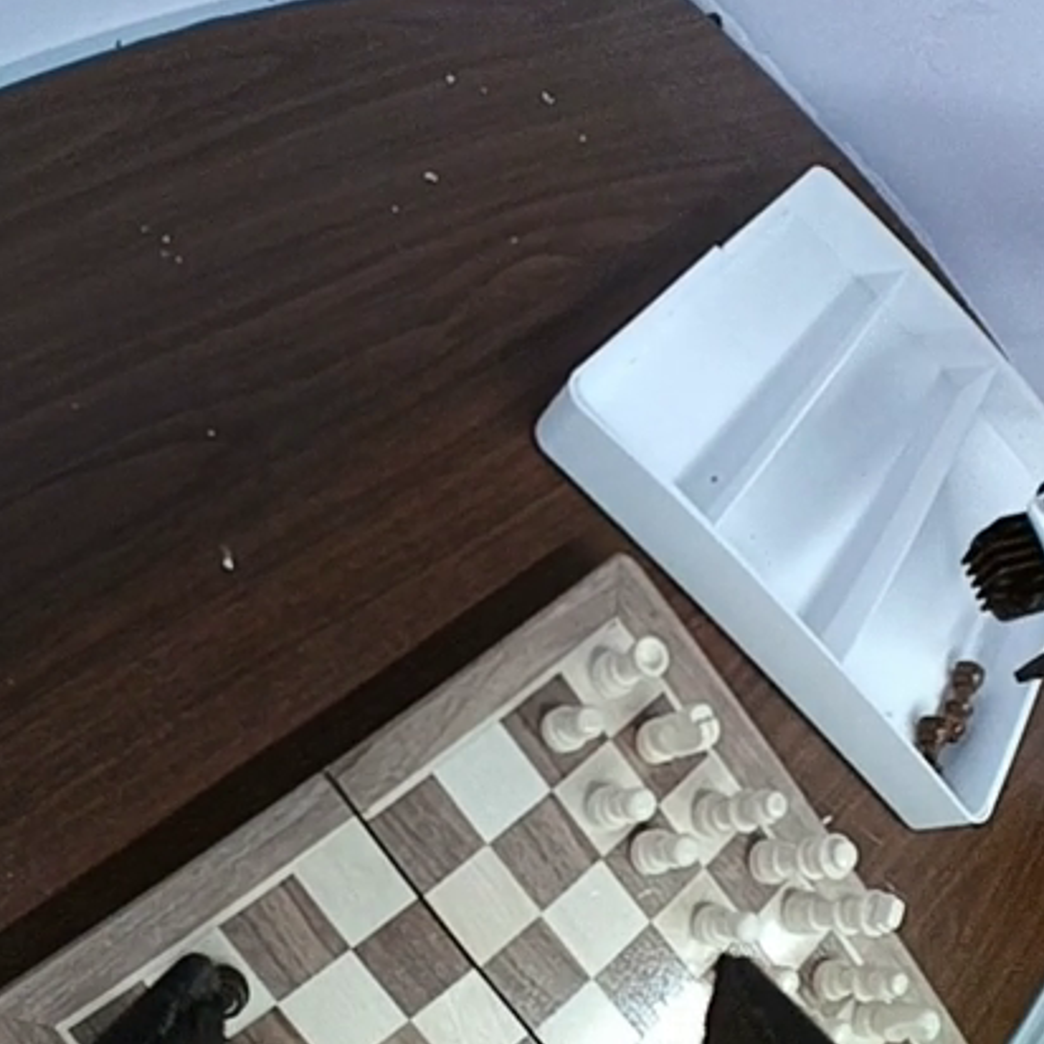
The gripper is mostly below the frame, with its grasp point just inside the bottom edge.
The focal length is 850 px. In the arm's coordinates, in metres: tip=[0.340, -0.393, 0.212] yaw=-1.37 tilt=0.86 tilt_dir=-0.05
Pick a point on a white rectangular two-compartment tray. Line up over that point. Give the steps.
White rectangular two-compartment tray: pixel (804, 429)
Spot straight below the gripper: (311, 935)
Error right in the image ≈ 0.231 m
Error up in the image ≈ 0.234 m
Image right, in the arm's axes = (cos(yaw), sin(yaw)) = (cos(-1.37), sin(-1.37)) = (0.199, -0.980)
Image up, in the arm's axes = (-sin(yaw), cos(yaw)) = (0.980, 0.199)
Move = error right × image right + error up × image up = 0.231 × (0.199, -0.980) + 0.234 × (0.980, 0.199) = (0.275, -0.180) m
Target = tip + move = (0.340, -0.393) + (0.275, -0.180) = (0.615, -0.573) m
Length of the move = √(0.275² + (-0.180)²) = 0.329 m
Lined up already (within 0.02 m)? 0.329 ≥ 0.02, so no
